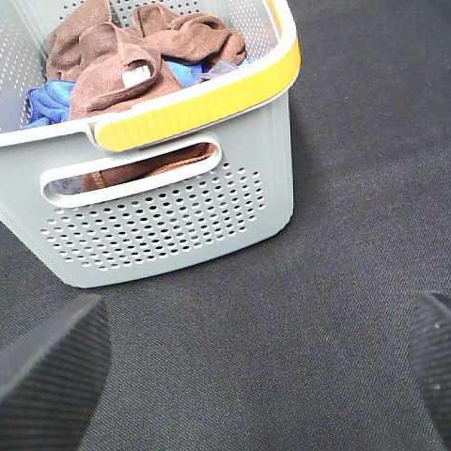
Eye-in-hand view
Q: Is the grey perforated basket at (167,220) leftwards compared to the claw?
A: yes
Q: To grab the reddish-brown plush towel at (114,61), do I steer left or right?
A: left
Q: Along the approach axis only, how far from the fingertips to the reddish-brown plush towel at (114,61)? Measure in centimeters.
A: 41 cm
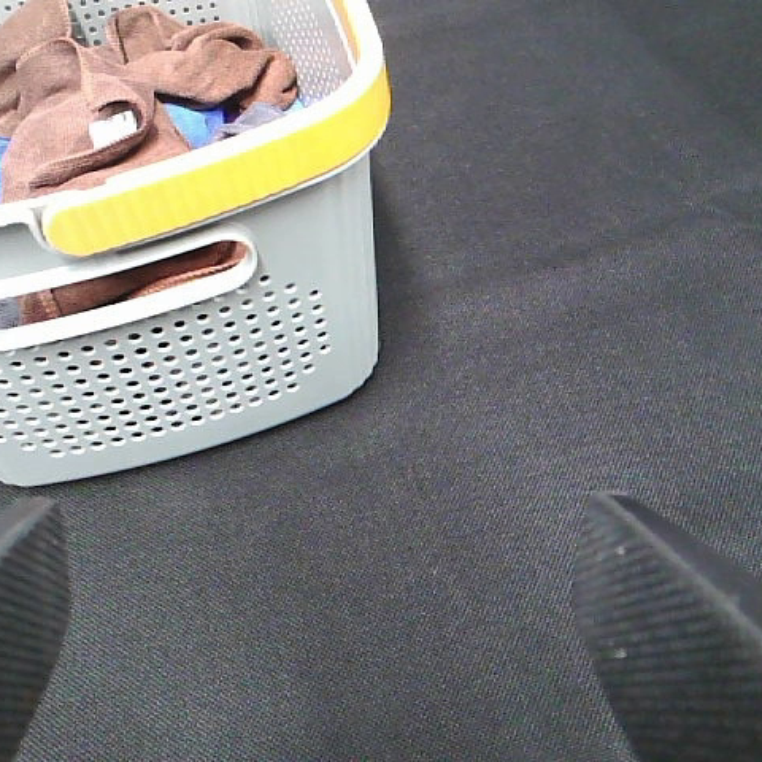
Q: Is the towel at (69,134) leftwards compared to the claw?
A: yes
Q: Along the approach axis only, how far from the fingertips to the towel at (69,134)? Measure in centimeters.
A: 38 cm
